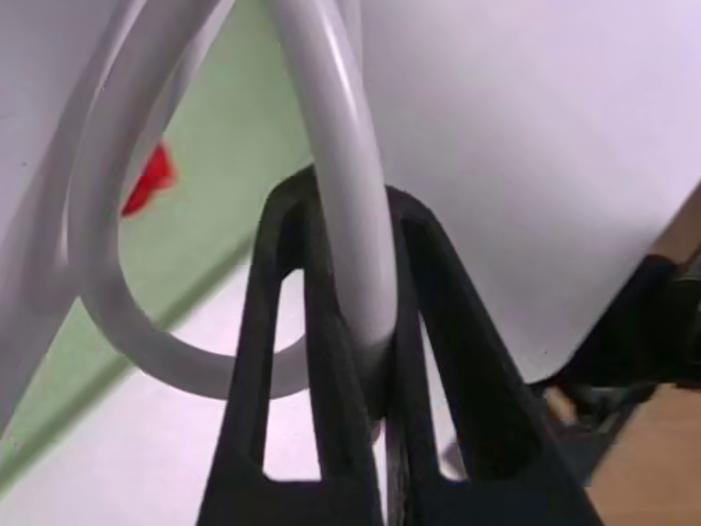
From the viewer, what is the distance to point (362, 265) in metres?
0.11

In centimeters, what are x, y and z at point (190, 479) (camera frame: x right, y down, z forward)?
(-7.0, 9.4, 39.0)

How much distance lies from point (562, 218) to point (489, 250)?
5.9 centimetres

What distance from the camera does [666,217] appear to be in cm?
57.0

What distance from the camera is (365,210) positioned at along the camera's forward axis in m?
0.11

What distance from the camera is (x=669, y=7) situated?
23.84 inches

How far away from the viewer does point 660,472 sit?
57.22 inches

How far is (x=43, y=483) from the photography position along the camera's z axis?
35.8 centimetres

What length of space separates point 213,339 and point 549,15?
0.972ft

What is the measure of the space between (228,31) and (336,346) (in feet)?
1.16

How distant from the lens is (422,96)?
0.49 metres

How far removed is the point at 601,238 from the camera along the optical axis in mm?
538

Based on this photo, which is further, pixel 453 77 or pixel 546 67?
pixel 546 67

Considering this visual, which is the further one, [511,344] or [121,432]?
[511,344]

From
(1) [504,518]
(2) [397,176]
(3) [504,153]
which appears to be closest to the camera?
(1) [504,518]

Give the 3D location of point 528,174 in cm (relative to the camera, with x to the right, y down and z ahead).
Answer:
(10.0, -5.1, 51.7)

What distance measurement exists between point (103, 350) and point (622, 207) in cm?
32.8

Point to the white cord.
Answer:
[343, 107]
